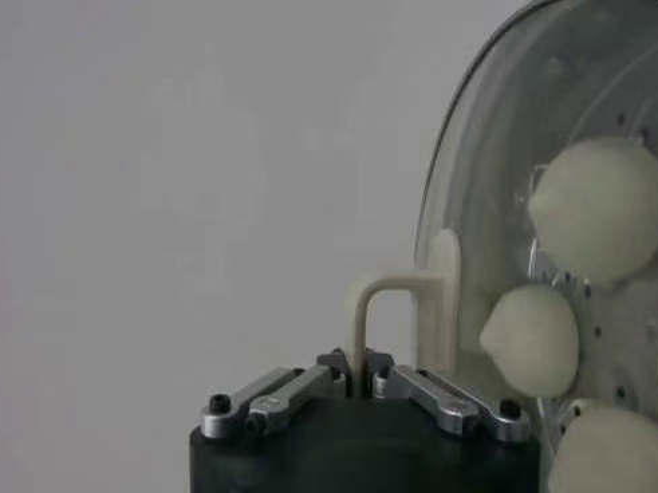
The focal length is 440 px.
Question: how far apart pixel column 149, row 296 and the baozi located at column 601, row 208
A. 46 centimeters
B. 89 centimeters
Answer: A. 46 centimeters

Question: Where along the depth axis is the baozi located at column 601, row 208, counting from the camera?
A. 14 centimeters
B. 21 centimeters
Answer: B. 21 centimeters

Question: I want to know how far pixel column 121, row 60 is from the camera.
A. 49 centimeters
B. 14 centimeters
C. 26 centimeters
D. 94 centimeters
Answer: A. 49 centimeters

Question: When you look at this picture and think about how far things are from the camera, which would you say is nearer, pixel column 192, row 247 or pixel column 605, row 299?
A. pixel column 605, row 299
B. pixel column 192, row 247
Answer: A. pixel column 605, row 299

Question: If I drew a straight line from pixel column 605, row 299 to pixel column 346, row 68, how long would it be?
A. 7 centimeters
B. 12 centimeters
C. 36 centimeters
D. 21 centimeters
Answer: C. 36 centimeters

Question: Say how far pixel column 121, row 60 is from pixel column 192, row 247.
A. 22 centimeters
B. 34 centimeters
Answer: A. 22 centimeters

